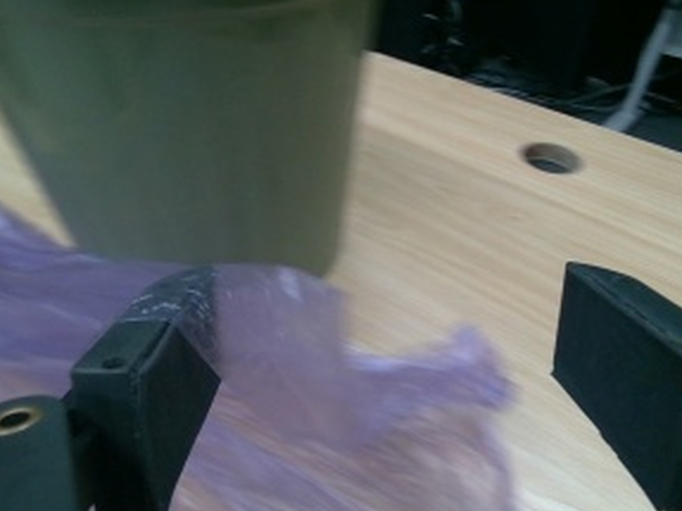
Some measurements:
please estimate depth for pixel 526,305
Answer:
30.6 centimeters
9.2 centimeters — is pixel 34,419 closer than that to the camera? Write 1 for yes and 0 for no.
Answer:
1
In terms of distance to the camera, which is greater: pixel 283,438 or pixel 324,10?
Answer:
pixel 283,438
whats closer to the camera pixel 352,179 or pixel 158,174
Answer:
pixel 158,174
